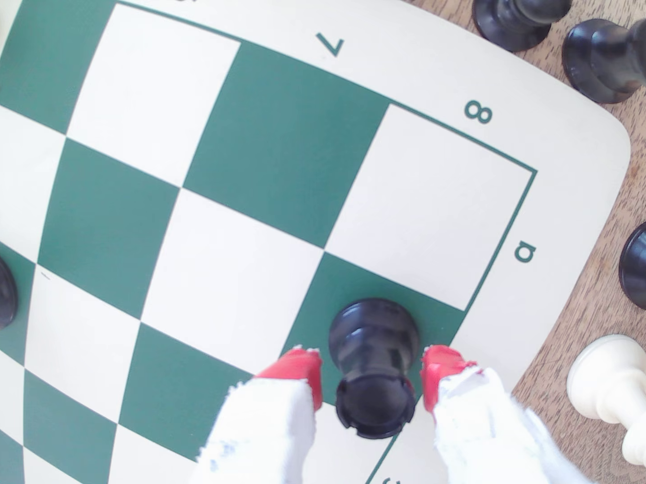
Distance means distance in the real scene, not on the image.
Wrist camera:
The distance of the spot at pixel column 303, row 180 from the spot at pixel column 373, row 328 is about four centimetres.
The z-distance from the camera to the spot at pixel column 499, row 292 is thirteen centimetres.
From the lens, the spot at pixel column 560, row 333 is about thirteen centimetres away.
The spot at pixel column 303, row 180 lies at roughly twelve centimetres from the camera.
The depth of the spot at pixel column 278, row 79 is twelve centimetres.
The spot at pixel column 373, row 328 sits twelve centimetres from the camera.
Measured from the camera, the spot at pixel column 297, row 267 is thirteen centimetres away.
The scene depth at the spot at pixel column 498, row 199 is twelve centimetres.
